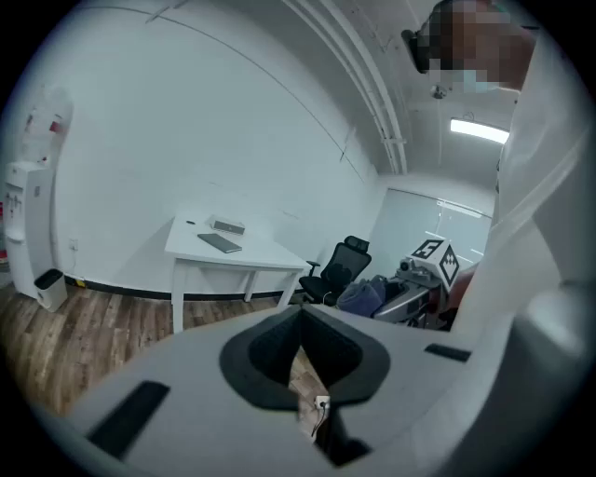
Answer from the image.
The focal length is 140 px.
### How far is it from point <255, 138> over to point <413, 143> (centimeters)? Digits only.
321.3

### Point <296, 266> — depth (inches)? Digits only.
35.6

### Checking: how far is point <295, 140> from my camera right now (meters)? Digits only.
1.185

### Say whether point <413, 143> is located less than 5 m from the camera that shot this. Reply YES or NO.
YES.

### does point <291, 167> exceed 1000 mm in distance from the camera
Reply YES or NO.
YES.

